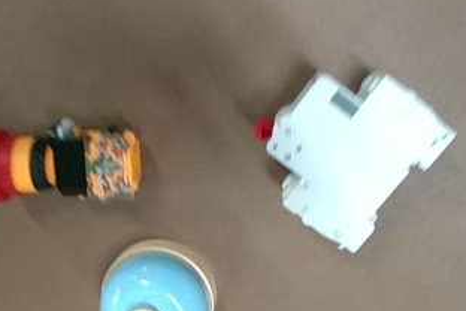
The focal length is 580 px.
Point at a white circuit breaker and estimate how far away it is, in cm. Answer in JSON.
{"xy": [348, 145], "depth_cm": 26.8}
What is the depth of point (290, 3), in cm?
29.2
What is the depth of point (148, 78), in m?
0.307
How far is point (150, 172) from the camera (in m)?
0.317
